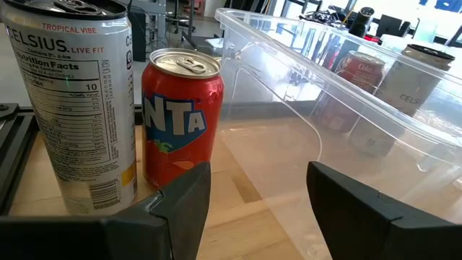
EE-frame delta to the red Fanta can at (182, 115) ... 4.7 cm to the left; 1.0 cm up; 6.5 cm forward
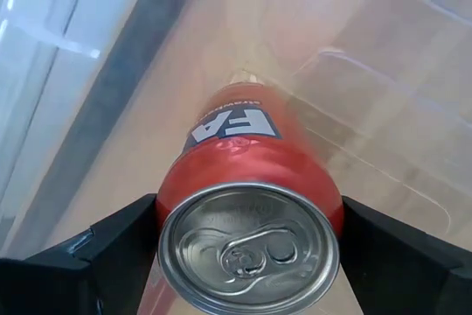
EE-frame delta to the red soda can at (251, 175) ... 0.2 cm to the right; 2.4 cm up; 2.3 cm back
